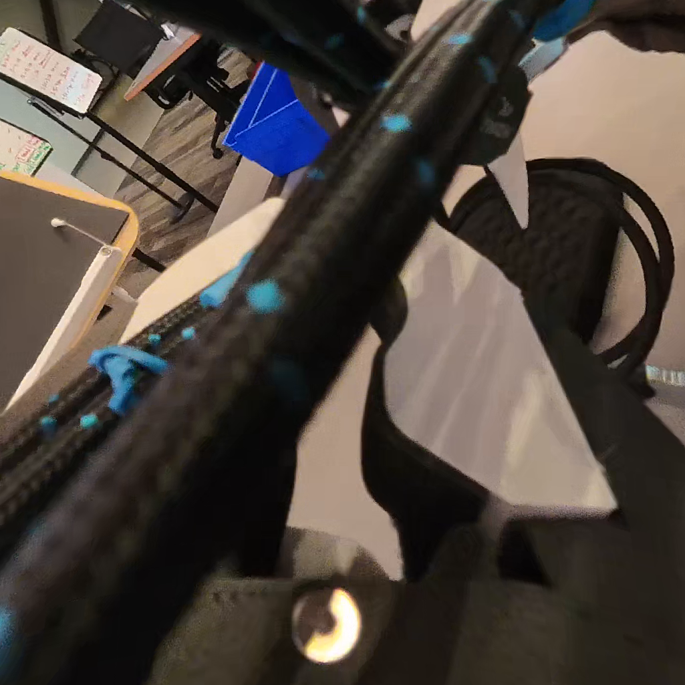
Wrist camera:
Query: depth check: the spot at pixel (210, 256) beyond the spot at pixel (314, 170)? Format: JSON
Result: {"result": true}
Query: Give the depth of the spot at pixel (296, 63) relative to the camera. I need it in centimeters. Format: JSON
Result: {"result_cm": 8.8}
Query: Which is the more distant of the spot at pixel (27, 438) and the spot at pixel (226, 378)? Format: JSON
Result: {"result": "spot at pixel (27, 438)"}
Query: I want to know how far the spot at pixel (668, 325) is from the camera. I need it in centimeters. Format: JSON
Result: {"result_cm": 32.8}
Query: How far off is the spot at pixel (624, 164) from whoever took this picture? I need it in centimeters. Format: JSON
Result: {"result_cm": 39.3}
